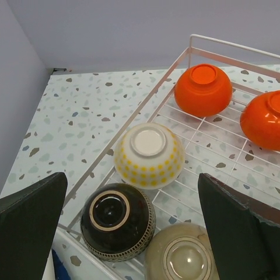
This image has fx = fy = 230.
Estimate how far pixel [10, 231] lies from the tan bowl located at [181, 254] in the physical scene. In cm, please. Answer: 21.5 cm
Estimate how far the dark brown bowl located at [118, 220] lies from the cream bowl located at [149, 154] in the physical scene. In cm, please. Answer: 10.1 cm
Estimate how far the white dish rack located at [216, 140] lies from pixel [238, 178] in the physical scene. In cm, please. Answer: 8.6 cm
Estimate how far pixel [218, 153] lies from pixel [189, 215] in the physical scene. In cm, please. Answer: 13.1 cm
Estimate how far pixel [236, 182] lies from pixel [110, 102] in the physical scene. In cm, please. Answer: 32.5 cm
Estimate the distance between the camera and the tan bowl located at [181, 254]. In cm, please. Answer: 25.3 cm
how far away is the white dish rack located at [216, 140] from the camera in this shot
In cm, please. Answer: 44.7 cm
